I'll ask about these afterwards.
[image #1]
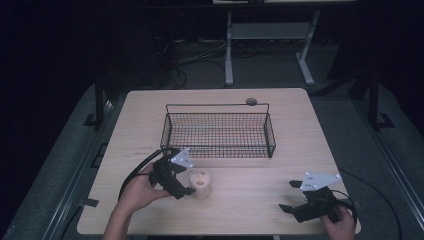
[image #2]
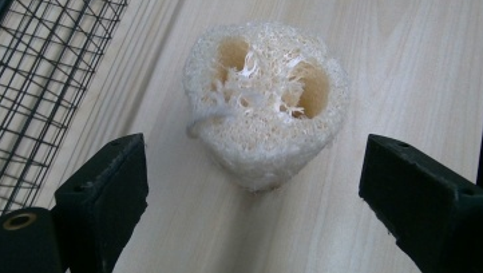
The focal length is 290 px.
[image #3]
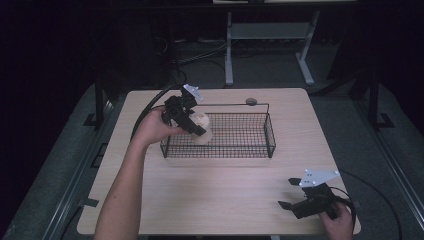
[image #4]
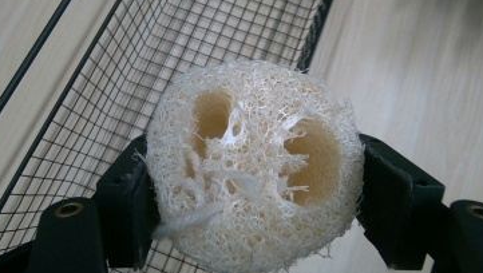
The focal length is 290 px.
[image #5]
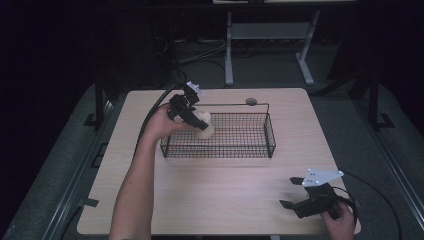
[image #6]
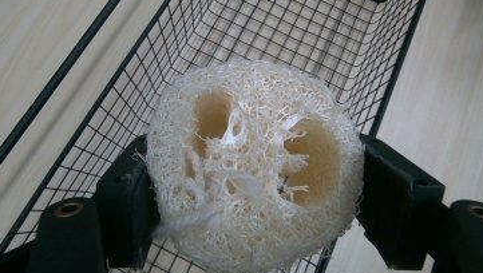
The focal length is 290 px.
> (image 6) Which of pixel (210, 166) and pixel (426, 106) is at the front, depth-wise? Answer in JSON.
{"answer": "pixel (210, 166)"}
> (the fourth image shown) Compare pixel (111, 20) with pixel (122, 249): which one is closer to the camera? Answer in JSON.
{"answer": "pixel (122, 249)"}
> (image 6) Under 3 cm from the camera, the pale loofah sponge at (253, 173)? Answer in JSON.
{"answer": false}
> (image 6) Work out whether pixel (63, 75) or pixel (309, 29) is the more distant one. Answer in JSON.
{"answer": "pixel (309, 29)"}
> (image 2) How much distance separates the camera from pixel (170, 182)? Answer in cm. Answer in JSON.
{"answer_cm": 17.3}
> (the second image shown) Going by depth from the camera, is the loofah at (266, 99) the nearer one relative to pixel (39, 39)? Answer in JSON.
{"answer": true}
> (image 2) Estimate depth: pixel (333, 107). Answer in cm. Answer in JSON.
{"answer_cm": 10.3}
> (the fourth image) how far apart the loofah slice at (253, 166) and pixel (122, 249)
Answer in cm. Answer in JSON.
{"answer_cm": 3.6}
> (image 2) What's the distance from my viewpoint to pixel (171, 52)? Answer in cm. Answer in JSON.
{"answer_cm": 19.1}
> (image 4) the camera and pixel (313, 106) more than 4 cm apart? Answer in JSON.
{"answer": true}
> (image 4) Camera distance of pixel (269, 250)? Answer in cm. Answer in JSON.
{"answer_cm": 6.3}
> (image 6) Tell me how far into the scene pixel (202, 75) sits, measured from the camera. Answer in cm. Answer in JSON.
{"answer_cm": 7.3}
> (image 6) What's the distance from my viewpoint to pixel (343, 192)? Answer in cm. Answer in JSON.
{"answer_cm": 7.0}
